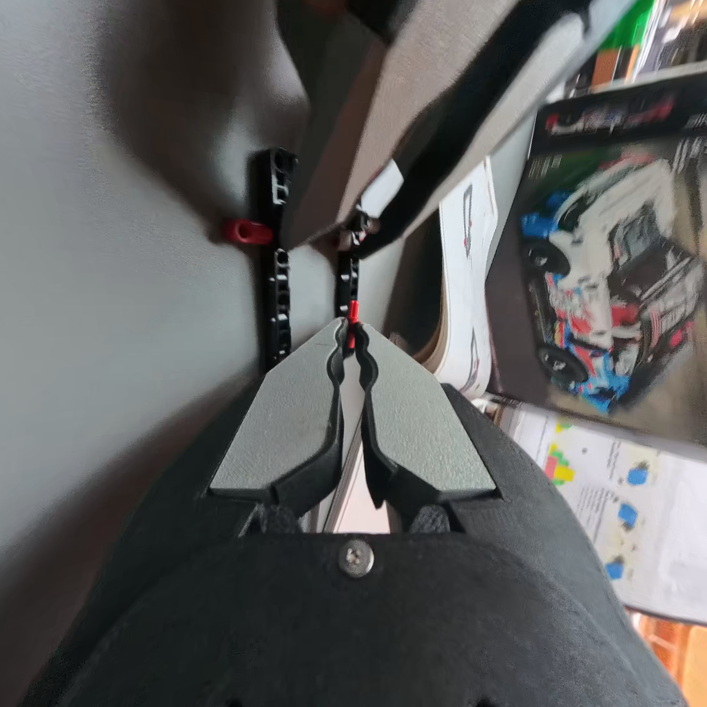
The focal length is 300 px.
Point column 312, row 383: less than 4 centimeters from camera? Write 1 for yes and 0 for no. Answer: 0
